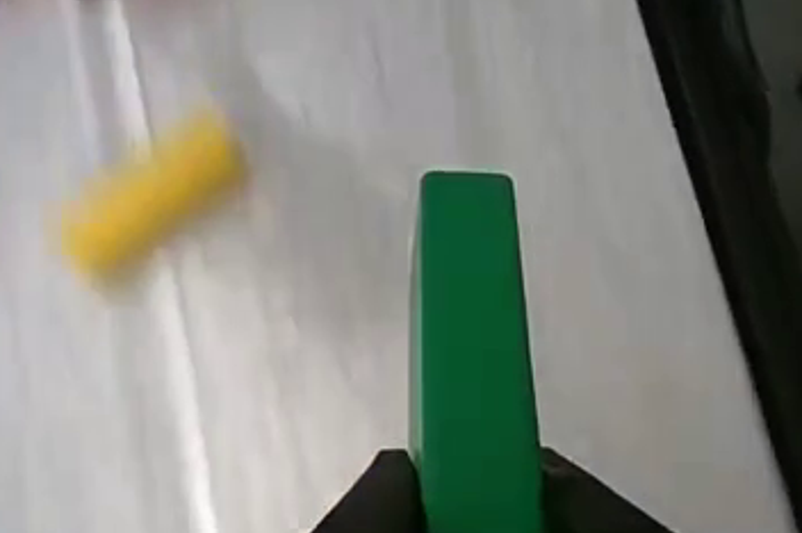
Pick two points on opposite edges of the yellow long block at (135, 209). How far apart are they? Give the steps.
True span ≈ 7.9 cm
Opposite edges: (69, 259), (235, 134)
Span in pixels = sqrt((235 - 69)^2 + (259 - 134)^2) = 208 px
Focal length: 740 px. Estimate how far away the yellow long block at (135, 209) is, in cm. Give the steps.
Distance from the camera = focal length * true span / span in pixels = 740 * 7.9 / 208 = 28.1 cm
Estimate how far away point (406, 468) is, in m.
0.10
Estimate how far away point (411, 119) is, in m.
0.28
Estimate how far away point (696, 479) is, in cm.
24.8
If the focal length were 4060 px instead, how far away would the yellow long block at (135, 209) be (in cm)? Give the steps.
Distance from the camera = focal length * true span / span in pixels = 4060 * 7.9 / 208 = 154.2 cm
